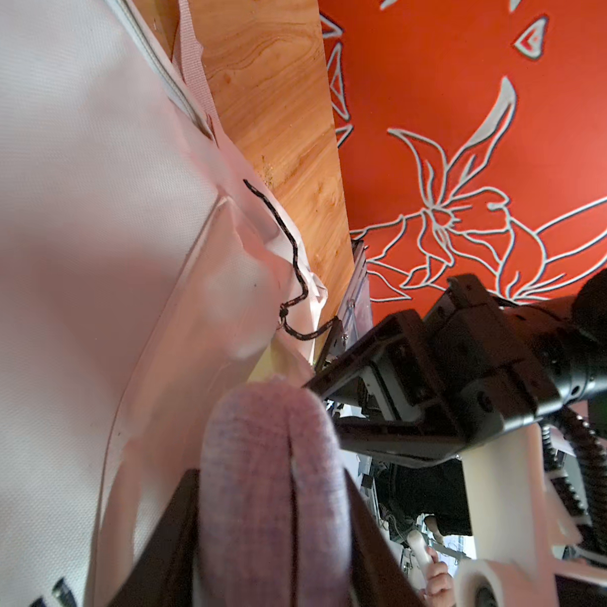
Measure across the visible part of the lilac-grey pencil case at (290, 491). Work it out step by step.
True size ~ 3.3 cm
Endpoints: (199, 490), (348, 493)
Size in pixels = sqrt((348 - 199)**2 + (493 - 490)**2) = 149 px
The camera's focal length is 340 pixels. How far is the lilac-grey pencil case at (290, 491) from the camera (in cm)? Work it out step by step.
Depth = focal length * true size / size in pixels = 340 * 3.3 / 149 = 7.5 cm
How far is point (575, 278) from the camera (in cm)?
59.2
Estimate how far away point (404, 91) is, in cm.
54.4
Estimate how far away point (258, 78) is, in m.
0.337
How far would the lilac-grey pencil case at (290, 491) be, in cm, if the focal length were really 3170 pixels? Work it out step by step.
Depth = focal length * true size / size in pixels = 3170 * 3.3 / 149 = 70.2 cm
